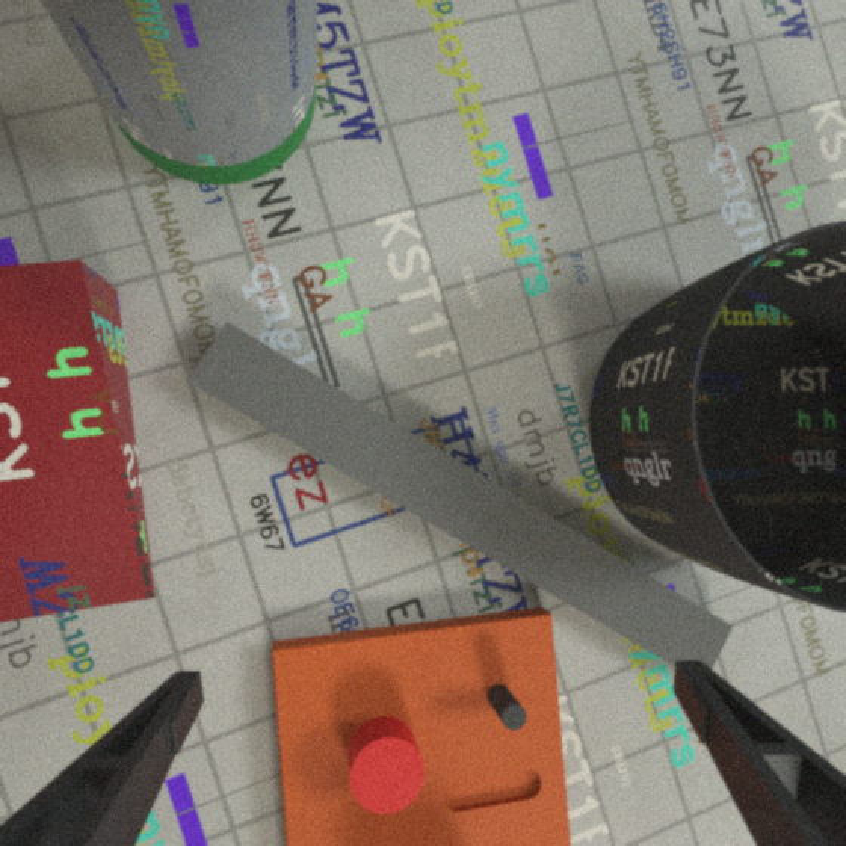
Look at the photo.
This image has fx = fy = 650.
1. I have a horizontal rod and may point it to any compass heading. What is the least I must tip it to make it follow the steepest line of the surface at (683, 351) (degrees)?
~90 degrees.
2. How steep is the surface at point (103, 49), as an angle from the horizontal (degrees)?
~90 degrees.
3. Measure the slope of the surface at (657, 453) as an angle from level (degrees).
~89 degrees.
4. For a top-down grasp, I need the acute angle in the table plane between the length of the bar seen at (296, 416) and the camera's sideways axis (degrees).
~31 degrees.
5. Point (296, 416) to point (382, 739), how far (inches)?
~4 inches.
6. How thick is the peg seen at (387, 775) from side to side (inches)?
~1 inch.
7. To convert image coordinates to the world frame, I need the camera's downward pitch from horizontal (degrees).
~80 degrees.
